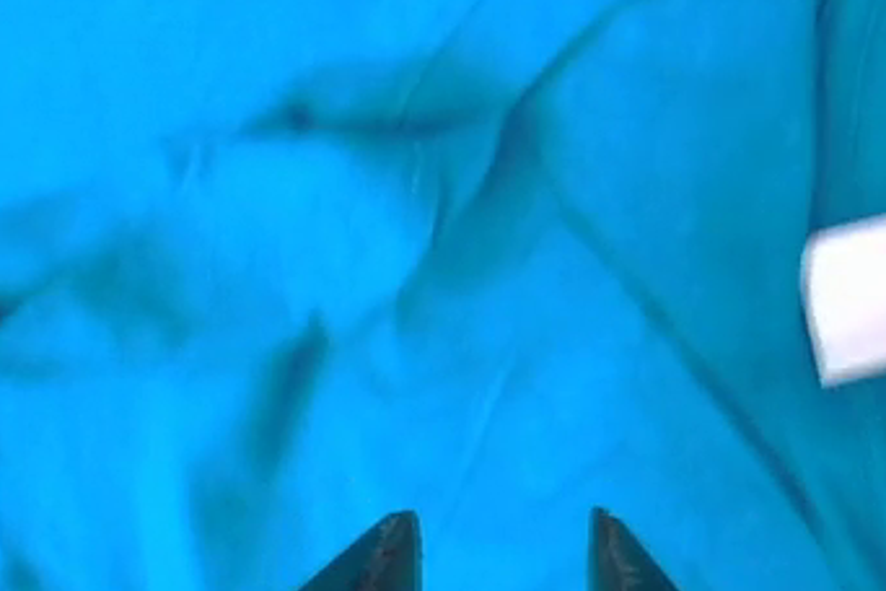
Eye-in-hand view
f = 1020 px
Q: To back the gripper away from the cloth @ (200, 185) along the image's horizontal axis, should it move left or right?
A: right
Q: Quick one: in the image, is the cloth @ (200, 185) right of the white label @ (874, 309) or left of it?
A: left
Q: The cloth @ (200, 185) stays where it is. Does the white label @ (874, 309) need to move up or down in the image to get there?
A: up
Q: Is a 3.7 cm forward movement of the gripper going to overshoot the white label @ (874, 309) with the fingertips? Write 1 for yes and 0 for no.
A: 0
